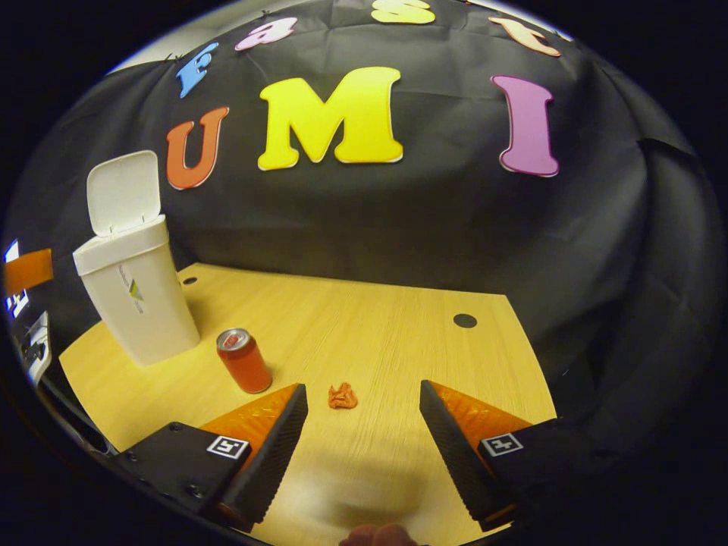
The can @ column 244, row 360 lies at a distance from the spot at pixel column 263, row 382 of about 6.7cm.
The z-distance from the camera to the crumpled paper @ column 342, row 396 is 31.4cm.
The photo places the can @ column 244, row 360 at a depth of 27.2cm.
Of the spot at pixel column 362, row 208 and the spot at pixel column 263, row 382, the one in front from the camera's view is the spot at pixel column 263, row 382.
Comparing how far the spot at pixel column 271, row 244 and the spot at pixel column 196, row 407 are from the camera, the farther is the spot at pixel column 271, row 244.
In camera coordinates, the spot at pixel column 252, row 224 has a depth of 59.1cm.
